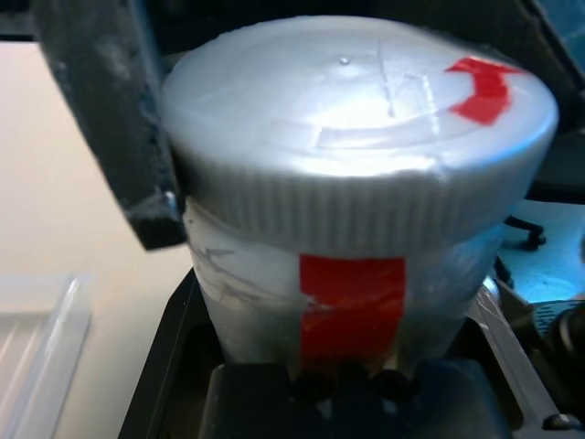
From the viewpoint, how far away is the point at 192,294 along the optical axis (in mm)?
91

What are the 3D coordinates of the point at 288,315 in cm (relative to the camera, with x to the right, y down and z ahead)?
(-0.1, 1.6, 6.3)

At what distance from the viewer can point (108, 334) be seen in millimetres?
230

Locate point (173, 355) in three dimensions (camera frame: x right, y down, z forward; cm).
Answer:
(-2.5, 2.8, 7.6)

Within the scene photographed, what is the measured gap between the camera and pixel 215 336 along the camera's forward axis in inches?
3.35

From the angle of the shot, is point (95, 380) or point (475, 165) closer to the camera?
point (475, 165)

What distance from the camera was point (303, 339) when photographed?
65 millimetres

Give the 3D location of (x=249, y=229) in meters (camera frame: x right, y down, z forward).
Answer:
(-0.007, 0.001, 0.056)

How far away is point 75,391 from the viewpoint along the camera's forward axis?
0.661ft

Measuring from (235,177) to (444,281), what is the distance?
0.039 metres

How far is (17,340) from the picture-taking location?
8.60 inches

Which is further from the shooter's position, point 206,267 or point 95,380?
point 95,380

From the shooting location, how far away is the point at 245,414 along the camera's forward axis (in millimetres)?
56

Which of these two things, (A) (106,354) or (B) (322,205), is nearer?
(B) (322,205)

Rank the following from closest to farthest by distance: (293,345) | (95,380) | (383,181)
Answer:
(383,181), (293,345), (95,380)

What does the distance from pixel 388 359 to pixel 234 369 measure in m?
0.029

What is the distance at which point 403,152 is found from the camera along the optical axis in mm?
49

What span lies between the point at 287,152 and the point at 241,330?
0.128 ft

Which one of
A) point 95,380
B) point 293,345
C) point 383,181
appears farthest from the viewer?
point 95,380

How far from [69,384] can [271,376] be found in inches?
7.90

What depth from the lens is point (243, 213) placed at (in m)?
0.054
